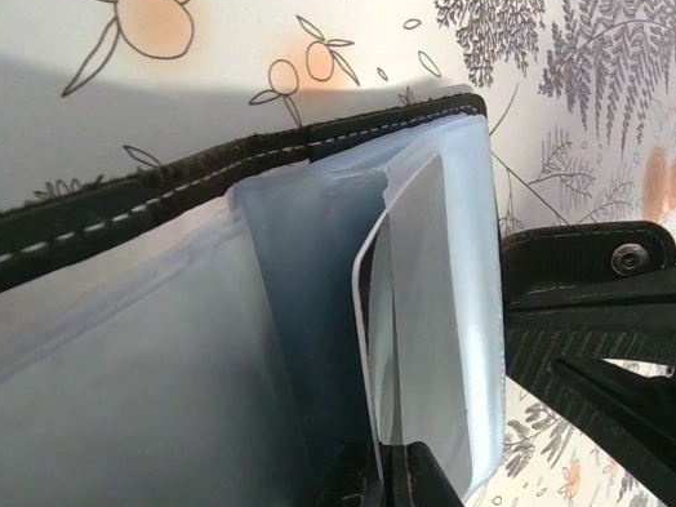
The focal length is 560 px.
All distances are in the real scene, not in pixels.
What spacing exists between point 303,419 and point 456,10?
0.094 m

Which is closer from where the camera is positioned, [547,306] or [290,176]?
[290,176]

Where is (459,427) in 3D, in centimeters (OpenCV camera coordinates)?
(2.9, 4.1, 12.9)

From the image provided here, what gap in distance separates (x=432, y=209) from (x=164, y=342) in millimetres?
60

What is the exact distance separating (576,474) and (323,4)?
0.691 ft

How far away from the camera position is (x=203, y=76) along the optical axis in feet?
0.272

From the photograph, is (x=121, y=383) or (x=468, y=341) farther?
(x=468, y=341)

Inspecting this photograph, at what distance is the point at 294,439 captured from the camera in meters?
0.102

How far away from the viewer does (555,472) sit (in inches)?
8.13

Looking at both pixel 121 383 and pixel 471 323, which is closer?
pixel 121 383

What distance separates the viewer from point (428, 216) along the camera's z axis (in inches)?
4.49

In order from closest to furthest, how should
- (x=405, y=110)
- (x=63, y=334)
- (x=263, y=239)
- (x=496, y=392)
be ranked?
(x=63, y=334) < (x=263, y=239) < (x=405, y=110) < (x=496, y=392)

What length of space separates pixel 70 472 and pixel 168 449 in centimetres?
1.4

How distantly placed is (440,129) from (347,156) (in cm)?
2.5

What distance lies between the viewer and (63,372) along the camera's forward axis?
2.80 inches

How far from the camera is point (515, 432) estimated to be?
0.175 m

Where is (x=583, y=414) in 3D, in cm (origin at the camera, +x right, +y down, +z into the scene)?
(6.5, 4.3, 14.2)

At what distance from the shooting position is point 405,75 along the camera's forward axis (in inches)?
4.56

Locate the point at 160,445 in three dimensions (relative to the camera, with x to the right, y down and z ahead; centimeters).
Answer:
(-2.5, 2.8, 8.1)

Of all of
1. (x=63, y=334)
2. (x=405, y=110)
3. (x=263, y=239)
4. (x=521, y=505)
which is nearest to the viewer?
(x=63, y=334)

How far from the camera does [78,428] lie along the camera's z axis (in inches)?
2.85

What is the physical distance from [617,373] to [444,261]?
0.254 feet

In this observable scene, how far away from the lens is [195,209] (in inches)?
3.28
